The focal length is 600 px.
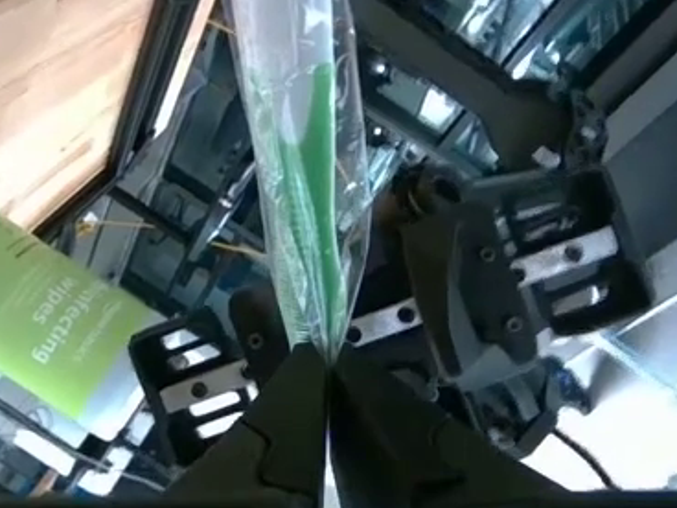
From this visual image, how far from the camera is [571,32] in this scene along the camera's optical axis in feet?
13.228

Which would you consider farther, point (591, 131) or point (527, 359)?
point (591, 131)

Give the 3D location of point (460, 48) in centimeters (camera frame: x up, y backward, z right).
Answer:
(17.8, -53.2, 10.4)

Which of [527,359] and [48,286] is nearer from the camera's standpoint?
[527,359]

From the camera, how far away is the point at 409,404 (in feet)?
0.259

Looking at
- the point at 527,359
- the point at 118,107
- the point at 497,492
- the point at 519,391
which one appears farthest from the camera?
the point at 118,107

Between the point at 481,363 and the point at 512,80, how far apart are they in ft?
1.290

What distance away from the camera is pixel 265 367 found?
0.678 feet

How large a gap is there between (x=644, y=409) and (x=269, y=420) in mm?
3566

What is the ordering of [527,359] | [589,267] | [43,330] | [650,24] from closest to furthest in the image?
[527,359], [589,267], [43,330], [650,24]

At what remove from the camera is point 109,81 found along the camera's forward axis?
1.992 feet

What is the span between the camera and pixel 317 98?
0.321 feet

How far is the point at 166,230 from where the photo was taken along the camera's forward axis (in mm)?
3497

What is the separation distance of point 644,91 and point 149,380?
12.906 feet

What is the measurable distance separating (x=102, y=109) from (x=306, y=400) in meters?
0.632

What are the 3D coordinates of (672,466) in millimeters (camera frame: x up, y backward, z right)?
(-989, -2906, 1538)

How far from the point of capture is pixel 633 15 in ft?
12.307

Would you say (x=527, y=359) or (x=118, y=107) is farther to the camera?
(x=118, y=107)

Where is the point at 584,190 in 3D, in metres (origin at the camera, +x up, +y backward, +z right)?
(0.023, -0.222, 0.087)

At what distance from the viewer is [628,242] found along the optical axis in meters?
0.216

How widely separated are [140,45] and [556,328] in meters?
0.560

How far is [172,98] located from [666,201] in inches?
139.08

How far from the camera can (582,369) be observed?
147.29 inches
